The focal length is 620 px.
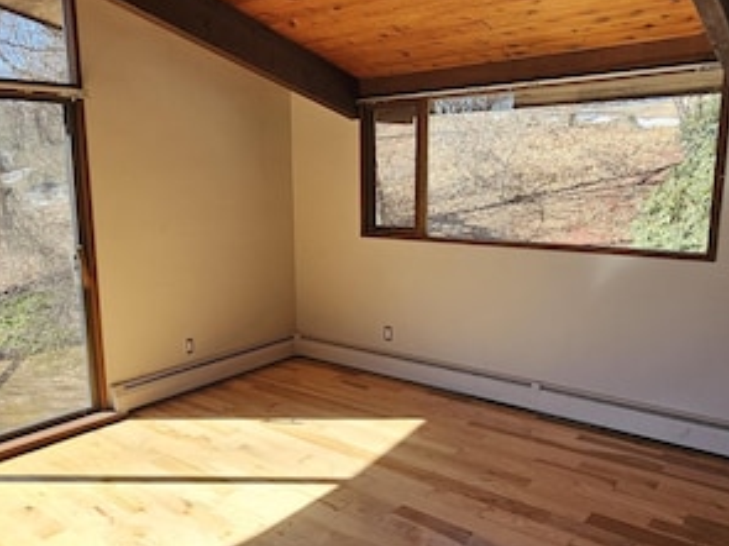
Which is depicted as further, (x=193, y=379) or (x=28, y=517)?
(x=193, y=379)

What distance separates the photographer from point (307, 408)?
4.04m

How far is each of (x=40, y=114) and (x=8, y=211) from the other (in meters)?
0.58

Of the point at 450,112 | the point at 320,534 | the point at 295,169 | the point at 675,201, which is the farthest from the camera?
the point at 295,169

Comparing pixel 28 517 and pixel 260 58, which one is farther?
pixel 260 58

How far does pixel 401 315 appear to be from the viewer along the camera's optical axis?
463cm

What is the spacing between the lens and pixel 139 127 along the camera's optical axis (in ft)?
12.7

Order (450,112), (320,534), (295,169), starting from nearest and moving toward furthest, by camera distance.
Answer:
(320,534) < (450,112) < (295,169)

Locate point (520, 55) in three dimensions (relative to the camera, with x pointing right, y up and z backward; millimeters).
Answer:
(872, 1250, -3723)

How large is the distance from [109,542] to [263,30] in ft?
9.38

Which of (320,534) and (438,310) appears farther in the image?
(438,310)

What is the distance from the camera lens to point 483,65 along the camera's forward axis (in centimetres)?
390

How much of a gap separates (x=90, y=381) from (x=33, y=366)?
0.40 metres

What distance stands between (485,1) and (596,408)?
2.37 m

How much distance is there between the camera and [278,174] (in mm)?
4956

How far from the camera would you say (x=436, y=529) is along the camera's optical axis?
8.79ft

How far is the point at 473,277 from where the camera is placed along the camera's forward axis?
167 inches

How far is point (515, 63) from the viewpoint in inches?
149

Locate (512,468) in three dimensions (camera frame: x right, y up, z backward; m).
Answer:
(0.74, -1.01, -3.25)

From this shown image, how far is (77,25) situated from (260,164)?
1.66 metres

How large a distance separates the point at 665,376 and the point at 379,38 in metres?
2.51

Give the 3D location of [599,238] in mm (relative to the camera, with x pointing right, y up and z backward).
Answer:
(1345, 196, -3781)

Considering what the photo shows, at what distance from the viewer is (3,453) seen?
3200mm
